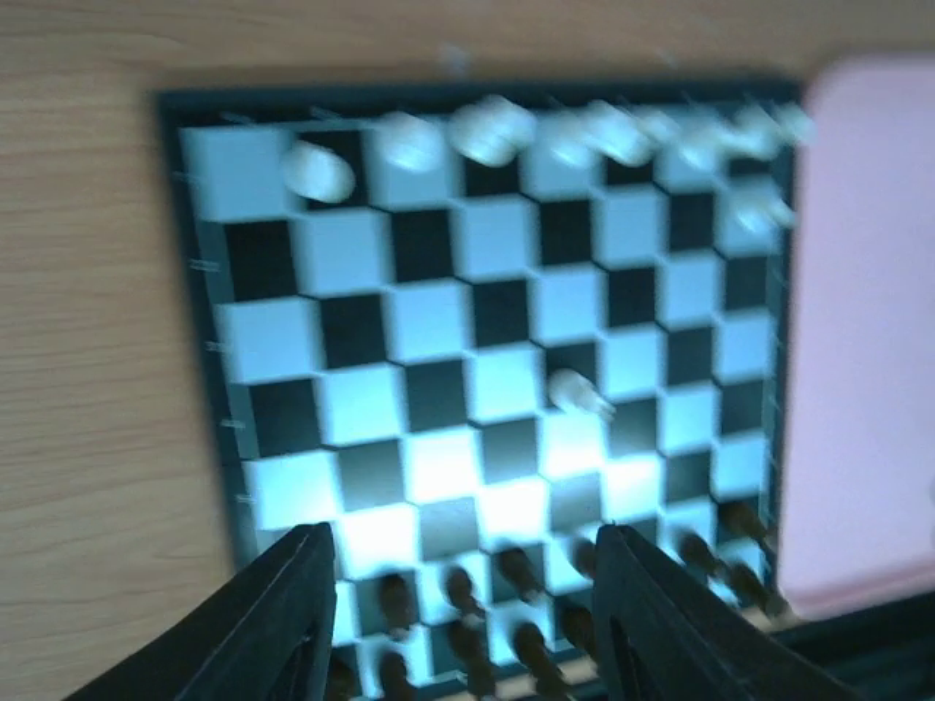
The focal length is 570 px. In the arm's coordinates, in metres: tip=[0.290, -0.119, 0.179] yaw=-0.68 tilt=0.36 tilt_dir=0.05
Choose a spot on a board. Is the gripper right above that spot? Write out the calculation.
Board: pixel (384, 332)
Spot straight below the gripper: (368, 369)
Error right in the image ~ 0.008 m
Error up in the image ~ 0.016 m
Image right, in the arm's axes = (cos(yaw), sin(yaw)) = (cos(-0.68), sin(-0.68)) = (0.778, -0.629)
Image up, in the arm's axes = (-sin(yaw), cos(yaw)) = (0.629, 0.778)
Move = error right * image right + error up * image up = 0.008 * (0.778, -0.629) + 0.016 * (0.629, 0.778) = (0.016, 0.007) m
Target = tip + move = (0.290, -0.119) + (0.016, 0.007) = (0.306, -0.112) m
Length of the move = sqrt(0.016**2 + 0.007**2) = 0.017 m
Lined up (within 0.02 m)? 0.017 < 0.02, so yes
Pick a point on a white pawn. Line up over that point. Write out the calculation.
White pawn: pixel (573, 393)
Spot straight below the gripper: (368, 369)
Error right in the image ~ 0.093 m
Error up in the image ~ -0.017 m
Image right, in the arm's axes = (cos(yaw), sin(yaw)) = (cos(-0.68), sin(-0.68)) = (0.778, -0.629)
Image up, in the arm's axes = (-sin(yaw), cos(yaw)) = (0.629, 0.778)
Move = error right * image right + error up * image up = 0.093 * (0.778, -0.629) + (-0.017) * (0.629, 0.778) = (0.062, -0.072) m
Target = tip + move = (0.290, -0.119) + (0.062, -0.072) = (0.352, -0.191) m
Length of the move = sqrt(0.062**2 + (-0.072)**2) = 0.095 m
Lined up to begin with (within 0.02 m)? 0.095 >= 0.02, so no
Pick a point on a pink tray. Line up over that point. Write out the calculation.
Pink tray: pixel (858, 473)
Spot straight below the gripper: (368, 369)
Error right in the image ~ 0.292 m
Error up in the image ~ -0.086 m
Image right, in the arm's axes = (cos(yaw), sin(yaw)) = (cos(-0.68), sin(-0.68)) = (0.778, -0.629)
Image up, in the arm's axes = (-sin(yaw), cos(yaw)) = (0.629, 0.778)
Move = error right * image right + error up * image up = 0.292 * (0.778, -0.629) + (-0.086) * (0.629, 0.778) = (0.173, -0.251) m
Target = tip + move = (0.290, -0.119) + (0.173, -0.251) = (0.463, -0.370) m
Length of the move = sqrt(0.173**2 + (-0.251)**2) = 0.305 m
Lined up to begin with (within 0.02 m)? 0.305 >= 0.02, so no
